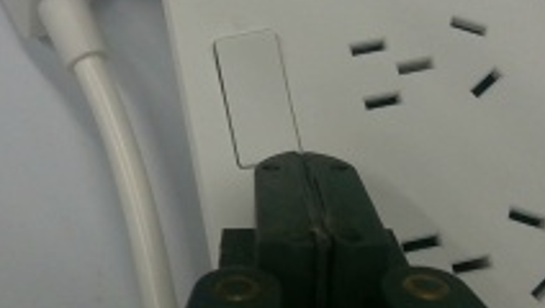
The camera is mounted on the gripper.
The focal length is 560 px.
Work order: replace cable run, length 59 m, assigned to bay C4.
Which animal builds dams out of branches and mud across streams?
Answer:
Beavers build dams out of branches and mud.
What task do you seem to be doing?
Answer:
I seem to be reaching toward the rectangular part of a white power strip, perhaps to press it.
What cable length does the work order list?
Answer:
The work order lists a cable length of 59 m.
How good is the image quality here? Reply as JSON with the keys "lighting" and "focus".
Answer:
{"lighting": "dim and fairly even", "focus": "slightly soft"}
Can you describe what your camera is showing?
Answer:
A dark gripper is held over a white panel with socket-like slots and a rectangular outline, and a thick white cable runs down the left side.
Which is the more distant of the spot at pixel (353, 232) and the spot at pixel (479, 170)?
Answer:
spot at pixel (479, 170)
